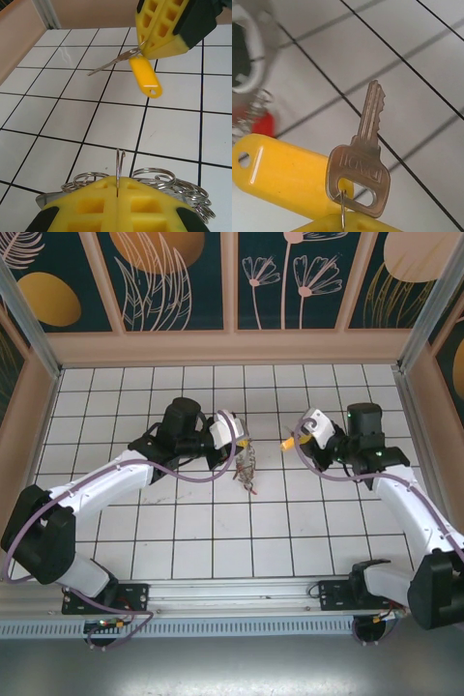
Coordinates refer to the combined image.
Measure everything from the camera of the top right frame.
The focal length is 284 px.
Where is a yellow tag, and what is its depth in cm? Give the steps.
Position in the image: (276, 173)
Edges: (277, 204), (296, 146)
Apparent size = √((296 − 277)² + (204 − 146)²) = 61 px
True size ≈ 2.2 cm
Depth = focal length × true size ÷ apparent size = 284 × 2.2 ÷ 61 = 10.2 cm
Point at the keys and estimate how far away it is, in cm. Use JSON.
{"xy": [359, 167], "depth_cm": 9.5}
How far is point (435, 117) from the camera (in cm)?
33.2
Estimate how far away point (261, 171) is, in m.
0.100
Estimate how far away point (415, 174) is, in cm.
29.7
